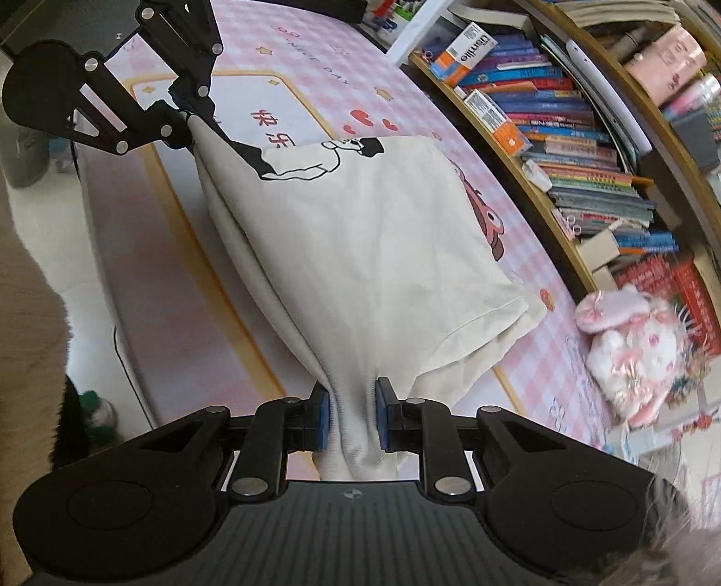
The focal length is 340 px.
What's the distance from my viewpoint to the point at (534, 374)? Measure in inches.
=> 13.7 inches
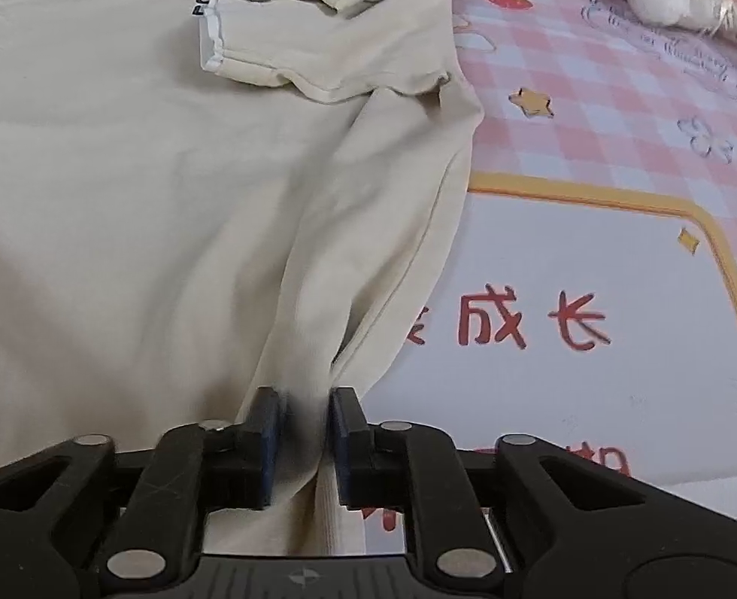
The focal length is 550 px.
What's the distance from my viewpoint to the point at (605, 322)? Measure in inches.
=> 8.4 inches
